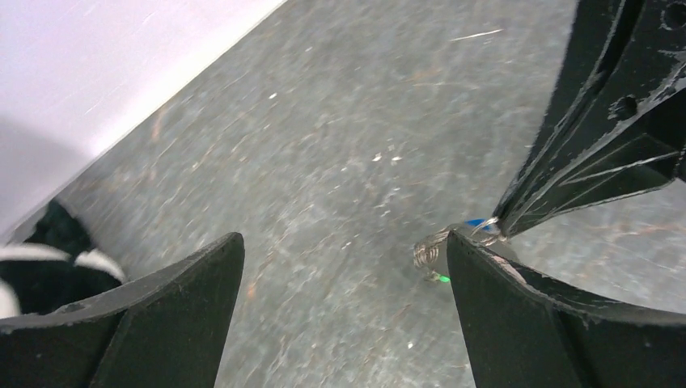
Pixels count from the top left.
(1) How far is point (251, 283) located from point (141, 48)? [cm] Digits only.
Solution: 40.5
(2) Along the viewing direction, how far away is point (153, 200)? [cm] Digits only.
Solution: 51.7
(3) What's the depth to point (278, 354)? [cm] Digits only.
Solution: 39.4
